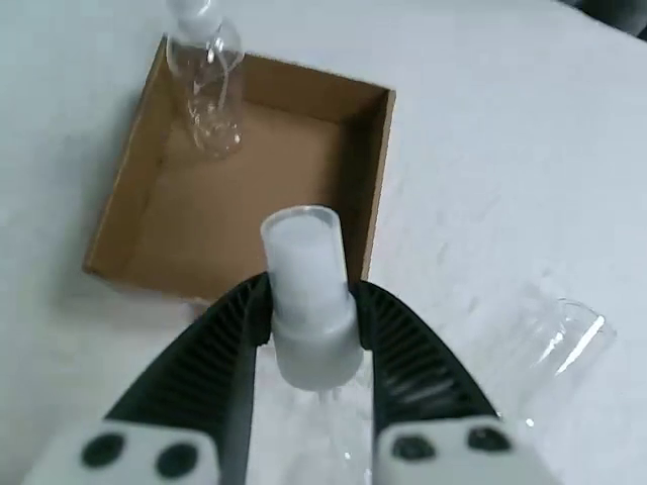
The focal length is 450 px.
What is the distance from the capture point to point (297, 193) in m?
0.337

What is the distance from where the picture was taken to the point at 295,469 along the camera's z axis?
0.278 metres

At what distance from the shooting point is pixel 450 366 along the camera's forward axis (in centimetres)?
9.9

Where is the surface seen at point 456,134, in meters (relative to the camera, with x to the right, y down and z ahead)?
(0.098, -0.086, 0.363)

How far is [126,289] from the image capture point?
0.282 metres

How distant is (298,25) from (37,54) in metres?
0.199

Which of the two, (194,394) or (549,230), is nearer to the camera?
(194,394)

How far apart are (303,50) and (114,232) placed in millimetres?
209

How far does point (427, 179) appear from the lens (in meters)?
0.348

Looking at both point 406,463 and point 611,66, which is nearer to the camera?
point 406,463

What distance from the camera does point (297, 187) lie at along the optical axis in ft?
1.111

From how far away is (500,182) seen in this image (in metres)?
0.351

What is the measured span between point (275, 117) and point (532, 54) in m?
0.230

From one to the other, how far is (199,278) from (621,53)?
40.8 centimetres

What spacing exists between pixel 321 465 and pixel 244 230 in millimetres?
162

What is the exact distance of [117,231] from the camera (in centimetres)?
28.2

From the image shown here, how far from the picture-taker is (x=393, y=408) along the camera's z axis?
87mm

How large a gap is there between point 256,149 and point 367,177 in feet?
0.287

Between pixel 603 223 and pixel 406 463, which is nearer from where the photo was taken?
pixel 406 463

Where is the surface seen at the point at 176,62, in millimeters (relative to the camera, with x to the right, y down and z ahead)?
(-84, -97, 246)

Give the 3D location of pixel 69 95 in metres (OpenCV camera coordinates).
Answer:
(-0.192, -0.107, 0.332)
